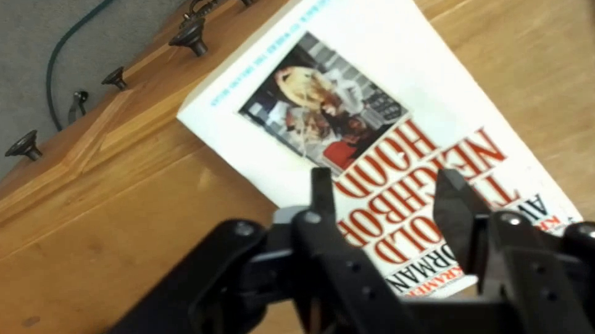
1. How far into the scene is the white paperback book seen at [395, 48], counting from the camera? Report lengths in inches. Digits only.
6.9
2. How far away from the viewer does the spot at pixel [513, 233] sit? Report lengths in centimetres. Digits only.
11.8
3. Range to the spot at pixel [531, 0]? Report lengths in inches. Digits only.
7.1
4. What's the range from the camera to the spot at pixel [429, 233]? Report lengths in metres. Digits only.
0.228
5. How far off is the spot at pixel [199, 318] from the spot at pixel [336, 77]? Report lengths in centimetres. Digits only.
12.0
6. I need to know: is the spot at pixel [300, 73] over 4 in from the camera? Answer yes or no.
Yes.
